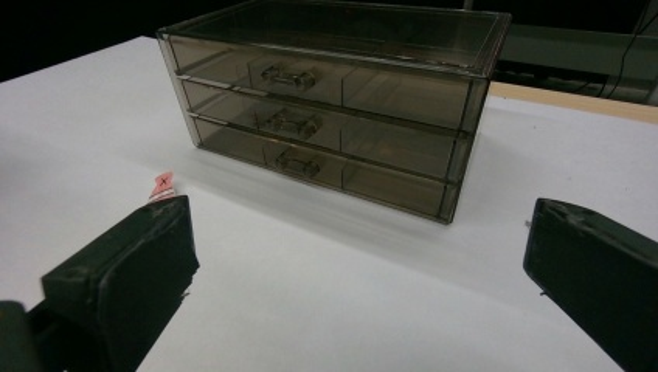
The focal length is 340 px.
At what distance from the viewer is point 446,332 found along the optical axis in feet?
0.564

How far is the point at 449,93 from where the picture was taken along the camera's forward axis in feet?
0.577

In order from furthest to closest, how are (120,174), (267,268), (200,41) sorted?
(120,174) → (200,41) → (267,268)

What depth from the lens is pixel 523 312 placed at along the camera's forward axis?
17.8 cm

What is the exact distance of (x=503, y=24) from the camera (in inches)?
9.05

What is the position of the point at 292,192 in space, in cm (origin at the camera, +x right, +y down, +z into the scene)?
(-2.8, 0.6, 26.0)

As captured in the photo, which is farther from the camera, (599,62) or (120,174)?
(599,62)

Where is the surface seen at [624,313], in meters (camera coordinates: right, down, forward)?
(0.054, 0.024, 0.061)

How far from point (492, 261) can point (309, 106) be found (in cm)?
15.0

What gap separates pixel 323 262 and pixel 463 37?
203 millimetres

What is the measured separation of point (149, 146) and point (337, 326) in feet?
0.828

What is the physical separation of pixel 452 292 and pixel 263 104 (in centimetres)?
17.4

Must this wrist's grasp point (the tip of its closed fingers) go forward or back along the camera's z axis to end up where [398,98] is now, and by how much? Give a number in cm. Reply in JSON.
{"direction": "forward", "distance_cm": 7.9}

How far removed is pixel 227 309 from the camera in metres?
0.187

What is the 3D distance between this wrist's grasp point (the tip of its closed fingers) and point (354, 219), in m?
0.125

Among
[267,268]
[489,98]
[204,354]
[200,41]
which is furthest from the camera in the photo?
[489,98]

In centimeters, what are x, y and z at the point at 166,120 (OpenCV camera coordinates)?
(-17.2, -7.0, 35.8)

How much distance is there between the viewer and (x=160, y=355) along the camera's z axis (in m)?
0.169

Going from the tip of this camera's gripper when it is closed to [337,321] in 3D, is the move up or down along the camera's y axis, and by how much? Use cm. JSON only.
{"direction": "down", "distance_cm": 6.6}

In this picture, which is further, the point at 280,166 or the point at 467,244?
the point at 280,166

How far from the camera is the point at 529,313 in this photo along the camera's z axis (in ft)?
0.582

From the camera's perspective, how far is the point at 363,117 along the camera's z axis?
21.0 centimetres

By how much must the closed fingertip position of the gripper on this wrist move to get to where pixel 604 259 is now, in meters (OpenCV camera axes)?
(0.043, 0.007, -0.049)

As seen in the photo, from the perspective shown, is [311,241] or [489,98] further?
[489,98]

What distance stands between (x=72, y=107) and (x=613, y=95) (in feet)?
6.823

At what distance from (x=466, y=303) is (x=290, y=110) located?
0.530 ft

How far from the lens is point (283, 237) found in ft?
0.740
